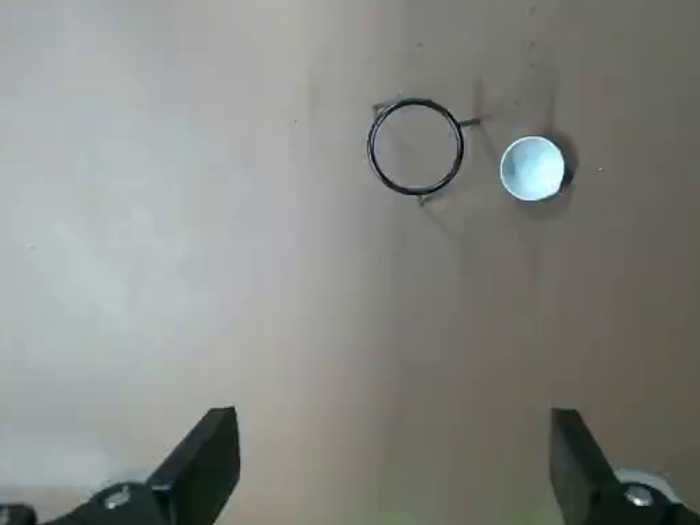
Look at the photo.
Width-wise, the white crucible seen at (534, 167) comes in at 68 mm.
